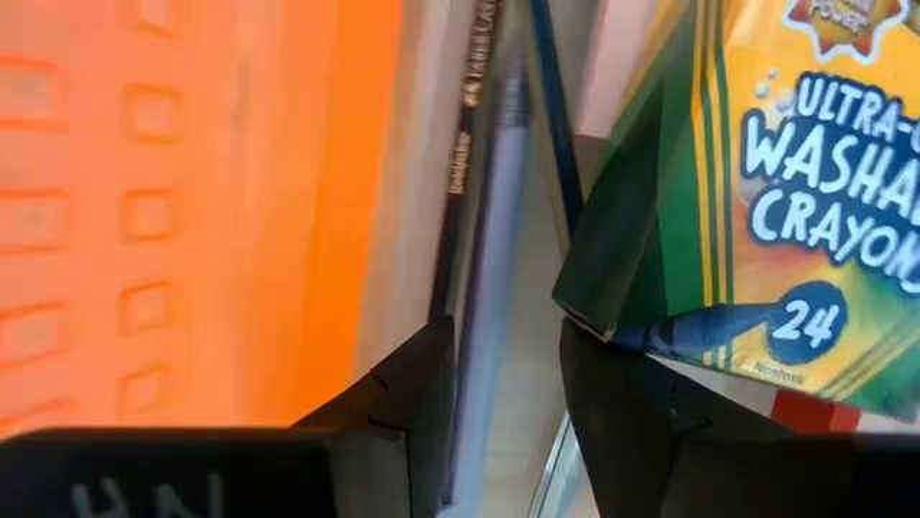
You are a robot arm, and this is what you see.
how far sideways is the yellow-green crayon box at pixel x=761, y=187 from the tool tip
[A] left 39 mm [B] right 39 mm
B
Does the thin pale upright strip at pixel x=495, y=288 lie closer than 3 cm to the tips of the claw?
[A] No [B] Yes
B
